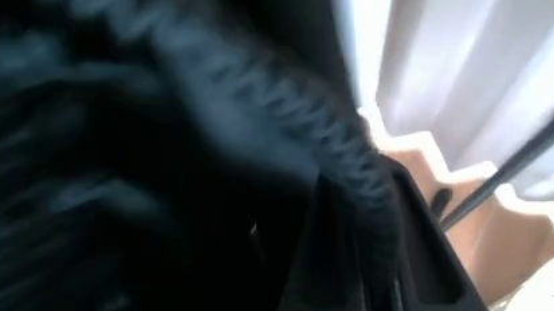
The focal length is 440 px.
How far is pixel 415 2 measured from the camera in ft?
2.445

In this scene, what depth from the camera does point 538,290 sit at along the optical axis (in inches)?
37.25

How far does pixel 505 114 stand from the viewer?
923mm

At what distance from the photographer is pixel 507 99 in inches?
34.48

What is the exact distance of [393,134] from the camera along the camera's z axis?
1200 millimetres

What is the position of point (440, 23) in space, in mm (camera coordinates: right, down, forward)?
(301, -243, 790)

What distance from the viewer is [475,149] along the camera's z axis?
1.091 m

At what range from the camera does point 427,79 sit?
3.099 feet

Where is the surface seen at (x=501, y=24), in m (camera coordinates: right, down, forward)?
(0.386, -0.226, 0.728)

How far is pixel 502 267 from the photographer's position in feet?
3.515

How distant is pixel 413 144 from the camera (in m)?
1.210
